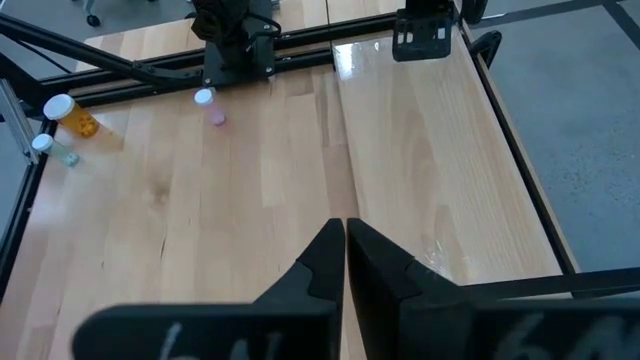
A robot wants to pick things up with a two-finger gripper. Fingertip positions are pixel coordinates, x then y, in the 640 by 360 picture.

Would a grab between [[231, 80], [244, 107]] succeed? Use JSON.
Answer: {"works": false, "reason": "misses"}

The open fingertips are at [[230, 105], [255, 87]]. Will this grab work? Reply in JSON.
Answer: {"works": false, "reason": "misses"}

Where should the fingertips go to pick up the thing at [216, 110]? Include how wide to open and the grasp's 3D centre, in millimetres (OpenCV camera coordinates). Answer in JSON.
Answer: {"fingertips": [[199, 116], [225, 100]], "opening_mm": 48, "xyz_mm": [-170, -108, 508]}

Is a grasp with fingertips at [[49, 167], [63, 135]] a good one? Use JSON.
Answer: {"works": true}

